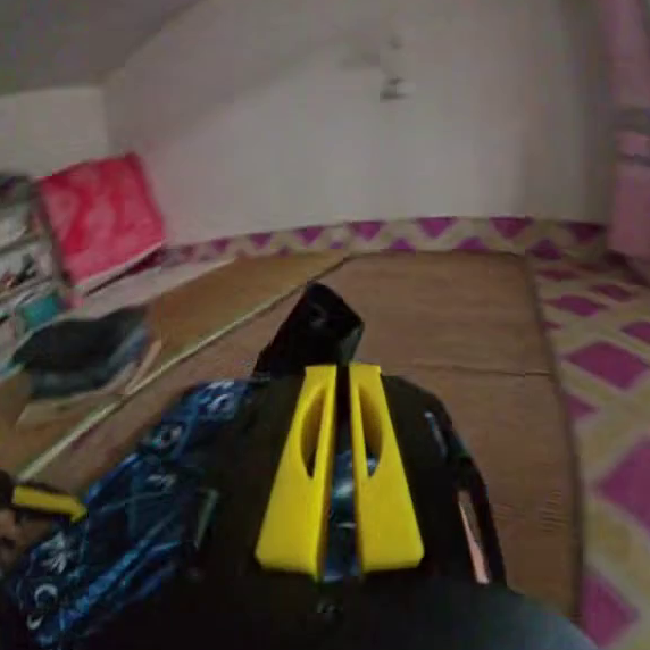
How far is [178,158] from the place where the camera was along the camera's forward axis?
9.090 feet

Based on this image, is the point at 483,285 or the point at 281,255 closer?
the point at 483,285

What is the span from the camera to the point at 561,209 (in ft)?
5.215

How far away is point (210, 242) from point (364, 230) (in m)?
1.554

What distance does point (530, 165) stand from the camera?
1.585 m

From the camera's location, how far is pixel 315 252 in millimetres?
2333

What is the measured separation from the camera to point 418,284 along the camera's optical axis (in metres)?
1.404

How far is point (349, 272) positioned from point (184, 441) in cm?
131.1

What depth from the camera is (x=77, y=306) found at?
2627mm

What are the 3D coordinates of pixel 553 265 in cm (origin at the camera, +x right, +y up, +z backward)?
(126.2, 37.0, -151.8)

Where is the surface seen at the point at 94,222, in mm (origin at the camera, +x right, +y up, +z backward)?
(-2273, 1074, -2702)

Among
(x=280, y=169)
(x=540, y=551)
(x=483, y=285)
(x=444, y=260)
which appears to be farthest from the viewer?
(x=280, y=169)

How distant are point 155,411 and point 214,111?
8.777 ft

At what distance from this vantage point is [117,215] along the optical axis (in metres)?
2.880

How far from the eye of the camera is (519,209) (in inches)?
67.44

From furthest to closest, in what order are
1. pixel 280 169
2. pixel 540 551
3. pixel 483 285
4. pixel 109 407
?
pixel 280 169 → pixel 483 285 → pixel 109 407 → pixel 540 551

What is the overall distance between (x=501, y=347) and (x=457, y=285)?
22.22 inches

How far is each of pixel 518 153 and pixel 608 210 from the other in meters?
0.651

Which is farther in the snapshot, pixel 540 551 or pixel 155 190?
pixel 155 190

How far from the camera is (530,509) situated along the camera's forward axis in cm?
36.4

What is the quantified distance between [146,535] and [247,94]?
2833mm

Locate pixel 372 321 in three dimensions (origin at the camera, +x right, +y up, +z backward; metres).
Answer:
(0.162, 0.015, -1.108)

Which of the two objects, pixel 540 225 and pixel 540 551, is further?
pixel 540 225
